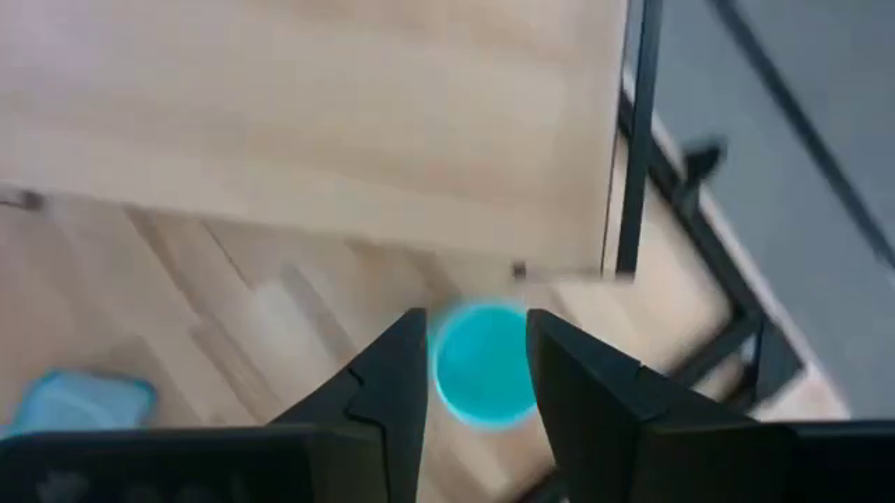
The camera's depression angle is 80°.
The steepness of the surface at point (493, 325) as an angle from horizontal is 8°.
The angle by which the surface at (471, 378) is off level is 21°.
